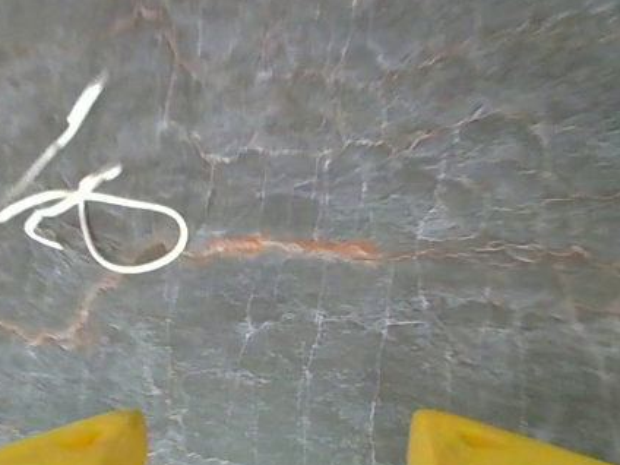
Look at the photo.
[request] Order the spot at pixel <376, 454> and the spot at pixel <319, 176> by distance to the camera: which is closest? Tell me briefly.
[reply] the spot at pixel <376, 454>
[request] Order the spot at pixel <211, 164> and the spot at pixel <489, 176> by distance to the camera: which is closest? Tell me briefly.
[reply] the spot at pixel <489, 176>
[request] Give me the range from the camera to the spot at pixel <420, 263>. Roughly is fine. Tell me briefly.
[reply] Around 15 cm.
[request] i need the depth for the spot at pixel <297, 301>
Roughly is fine. Tell me briefly.
[reply] 16 cm from the camera.
[request] Give the depth of the spot at pixel <360, 212> relative to the camera. Roughly is fine. Tell me briefly.
[reply] About 16 cm from the camera.
